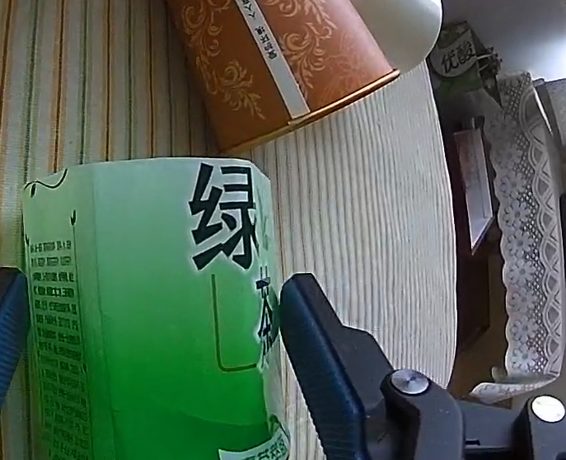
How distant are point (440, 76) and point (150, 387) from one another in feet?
2.71

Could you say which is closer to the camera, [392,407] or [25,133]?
[392,407]

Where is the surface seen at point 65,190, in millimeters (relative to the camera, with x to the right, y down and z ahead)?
(-44, -8, 96)

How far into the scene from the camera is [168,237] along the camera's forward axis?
3.74 inches

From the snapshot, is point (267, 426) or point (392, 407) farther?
point (267, 426)

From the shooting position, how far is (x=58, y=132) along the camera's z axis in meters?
0.14

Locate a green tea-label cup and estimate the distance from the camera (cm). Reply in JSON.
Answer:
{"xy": [157, 373], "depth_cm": 9.4}

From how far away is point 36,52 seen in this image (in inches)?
5.33

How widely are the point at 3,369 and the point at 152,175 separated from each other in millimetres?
51

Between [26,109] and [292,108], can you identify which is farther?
[292,108]

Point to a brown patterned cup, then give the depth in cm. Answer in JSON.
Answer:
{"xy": [266, 19], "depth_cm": 15.3}

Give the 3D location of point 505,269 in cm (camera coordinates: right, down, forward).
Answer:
(64.1, 12.8, 135.3)

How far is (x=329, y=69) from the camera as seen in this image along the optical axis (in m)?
0.15

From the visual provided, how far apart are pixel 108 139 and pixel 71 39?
0.04m

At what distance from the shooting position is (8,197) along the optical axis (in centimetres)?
12.6

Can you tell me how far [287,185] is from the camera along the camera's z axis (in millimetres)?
259

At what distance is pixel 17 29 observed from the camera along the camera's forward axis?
0.13 meters

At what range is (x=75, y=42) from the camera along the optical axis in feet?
0.49

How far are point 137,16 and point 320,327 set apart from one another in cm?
13.7
